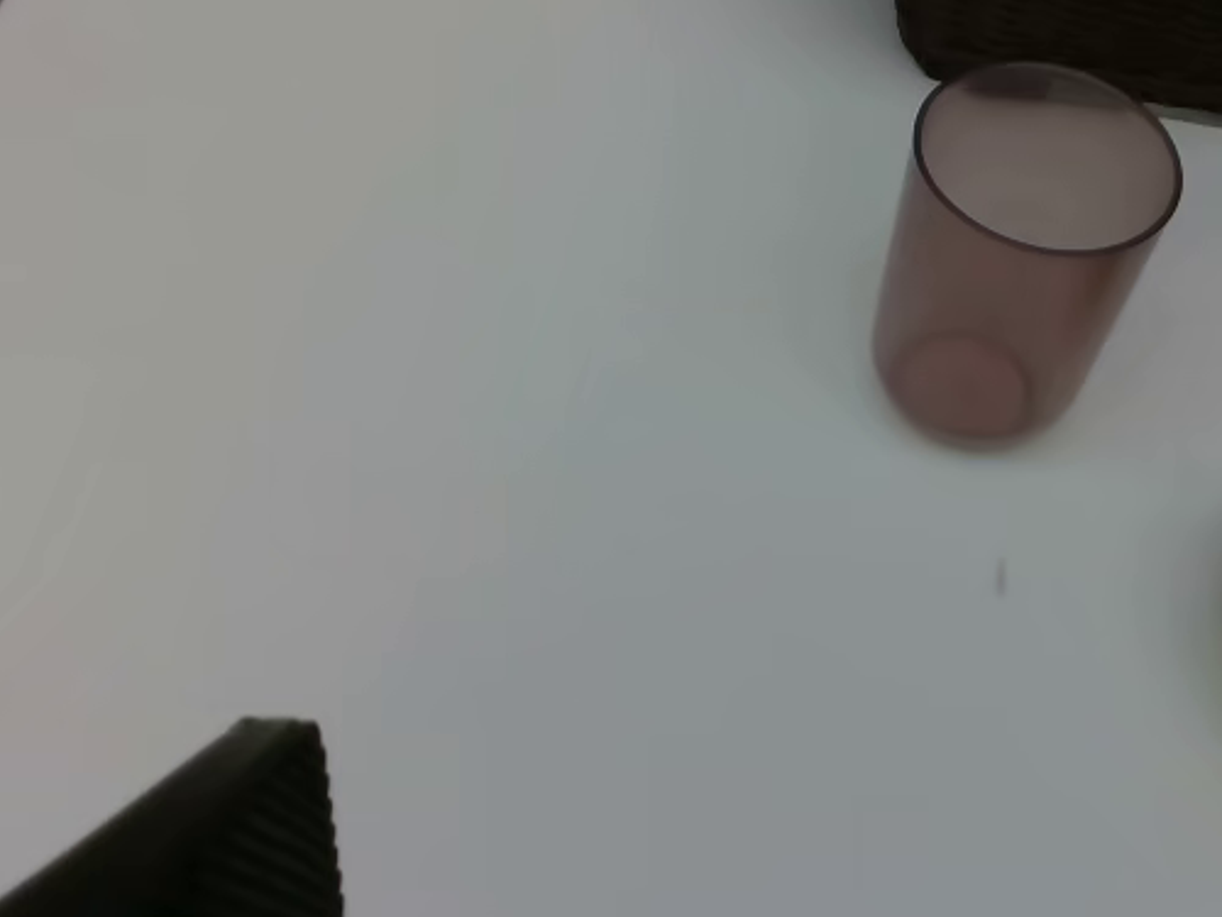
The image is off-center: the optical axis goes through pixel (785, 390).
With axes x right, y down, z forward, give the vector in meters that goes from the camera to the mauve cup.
[0.070, -0.055, 0.405]

